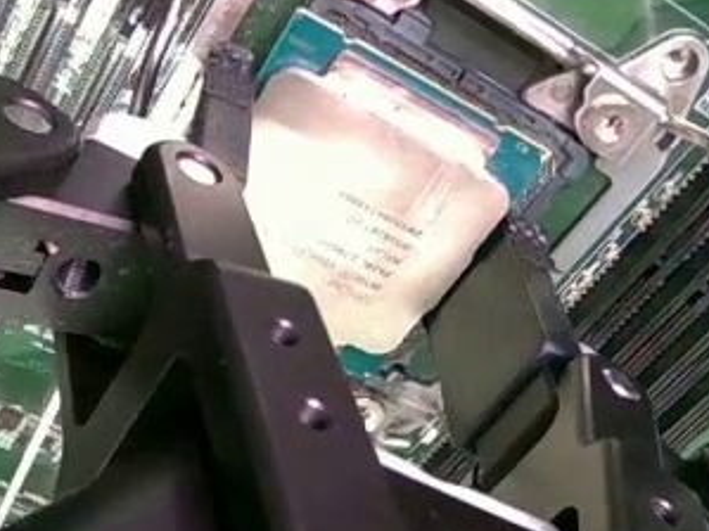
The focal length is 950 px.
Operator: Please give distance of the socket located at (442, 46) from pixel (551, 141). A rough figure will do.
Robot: 23mm
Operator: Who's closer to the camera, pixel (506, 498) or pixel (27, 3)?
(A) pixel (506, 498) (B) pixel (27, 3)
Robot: A
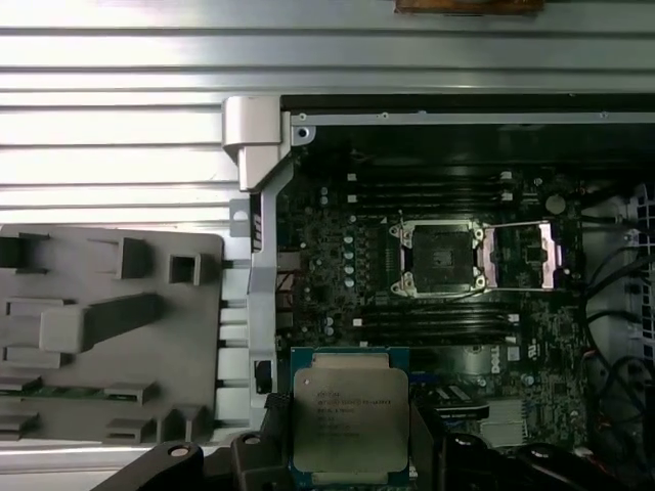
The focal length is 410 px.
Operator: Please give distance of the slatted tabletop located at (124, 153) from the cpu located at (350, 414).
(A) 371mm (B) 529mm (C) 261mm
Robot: A
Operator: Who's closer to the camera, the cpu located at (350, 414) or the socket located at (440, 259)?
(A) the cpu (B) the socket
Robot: A
